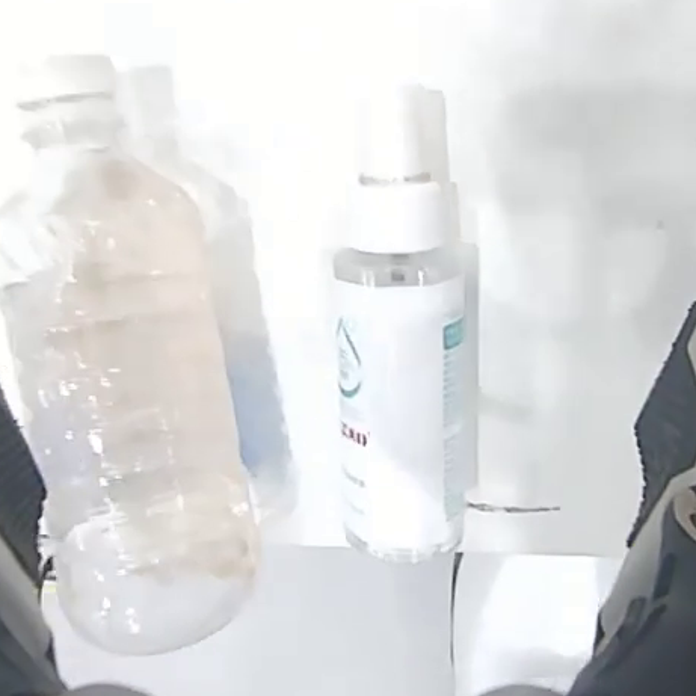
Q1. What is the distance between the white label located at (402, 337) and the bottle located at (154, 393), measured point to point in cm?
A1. ~8.1cm

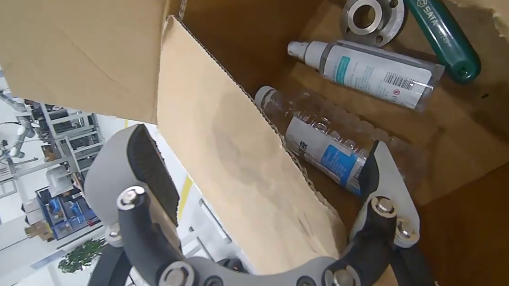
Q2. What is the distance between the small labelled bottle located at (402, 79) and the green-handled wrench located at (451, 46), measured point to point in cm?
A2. ~4.5cm

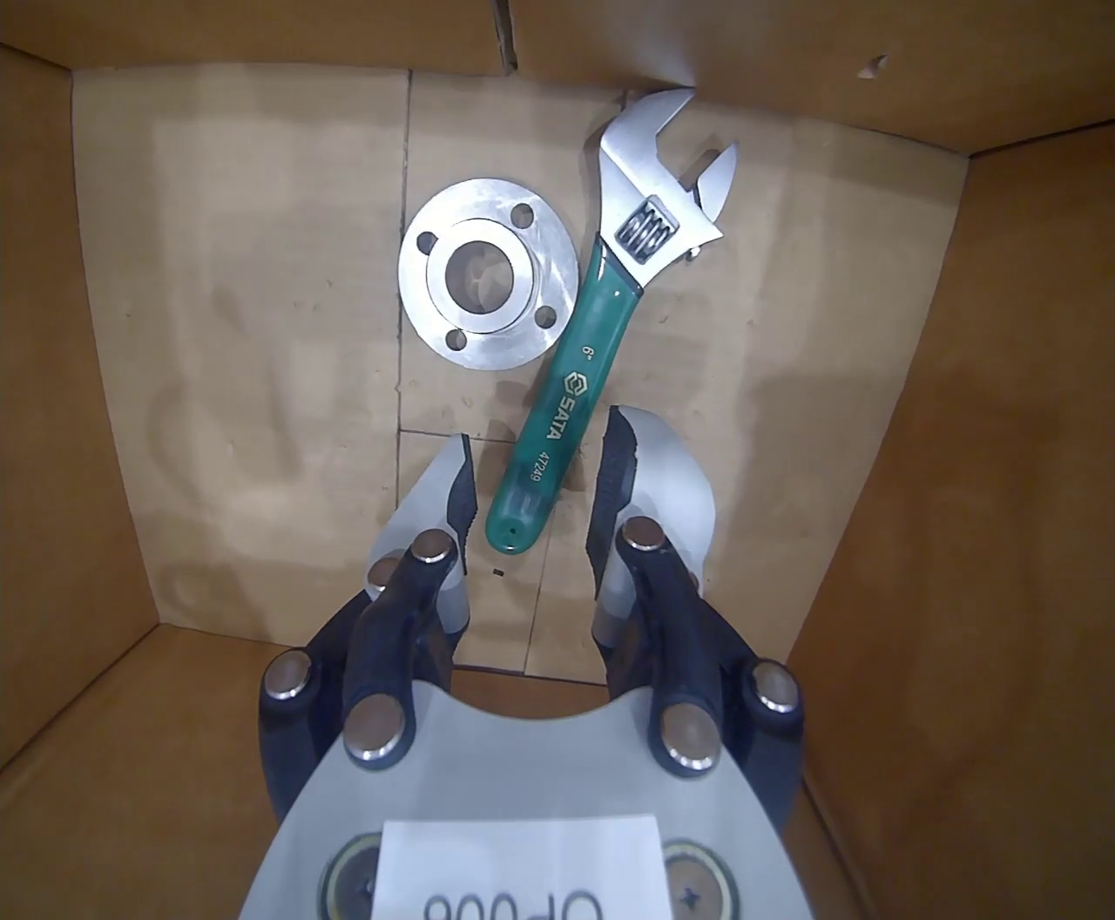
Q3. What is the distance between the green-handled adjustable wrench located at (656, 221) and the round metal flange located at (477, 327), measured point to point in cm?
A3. ~5.9cm

